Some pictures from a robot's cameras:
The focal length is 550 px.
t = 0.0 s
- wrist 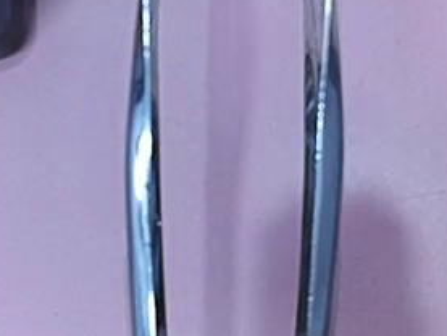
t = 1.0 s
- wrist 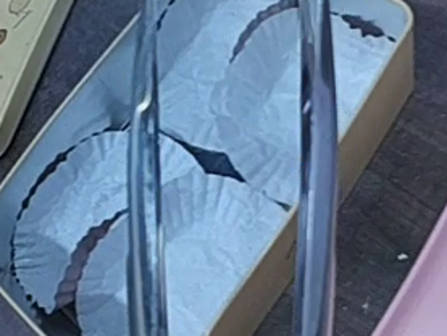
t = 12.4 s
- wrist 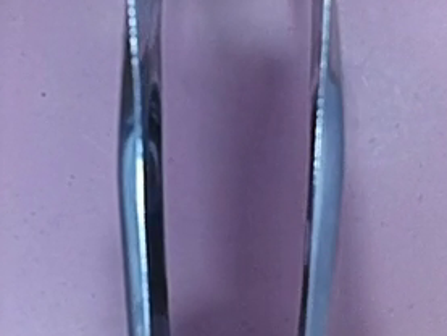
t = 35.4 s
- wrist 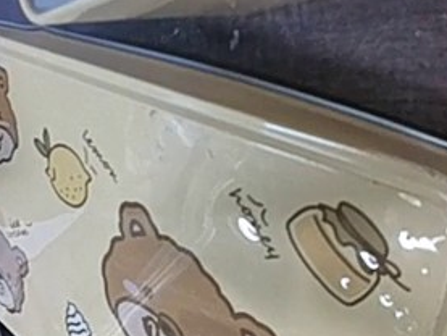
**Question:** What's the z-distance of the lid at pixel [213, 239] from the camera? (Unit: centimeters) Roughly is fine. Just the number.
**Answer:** 11

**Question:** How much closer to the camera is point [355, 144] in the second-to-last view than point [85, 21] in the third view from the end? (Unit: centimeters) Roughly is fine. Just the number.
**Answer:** 23

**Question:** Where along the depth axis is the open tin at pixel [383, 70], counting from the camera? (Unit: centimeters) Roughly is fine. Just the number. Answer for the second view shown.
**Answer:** 20

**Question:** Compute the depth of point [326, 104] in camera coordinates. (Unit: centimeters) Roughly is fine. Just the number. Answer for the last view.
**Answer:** 11

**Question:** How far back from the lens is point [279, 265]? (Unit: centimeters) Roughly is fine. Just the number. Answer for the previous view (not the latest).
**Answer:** 10

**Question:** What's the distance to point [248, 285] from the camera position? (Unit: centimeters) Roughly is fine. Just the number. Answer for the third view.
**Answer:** 10

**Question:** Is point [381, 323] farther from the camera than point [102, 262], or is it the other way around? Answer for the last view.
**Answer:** point [102, 262]

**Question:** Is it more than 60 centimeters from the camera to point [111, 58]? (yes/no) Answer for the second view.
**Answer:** No.

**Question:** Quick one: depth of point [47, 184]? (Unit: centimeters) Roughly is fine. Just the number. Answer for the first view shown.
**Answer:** 15

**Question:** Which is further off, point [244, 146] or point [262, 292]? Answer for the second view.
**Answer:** point [244, 146]

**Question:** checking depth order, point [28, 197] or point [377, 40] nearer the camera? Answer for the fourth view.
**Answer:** point [377, 40]

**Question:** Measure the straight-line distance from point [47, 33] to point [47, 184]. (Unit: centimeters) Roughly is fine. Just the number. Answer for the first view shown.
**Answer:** 5

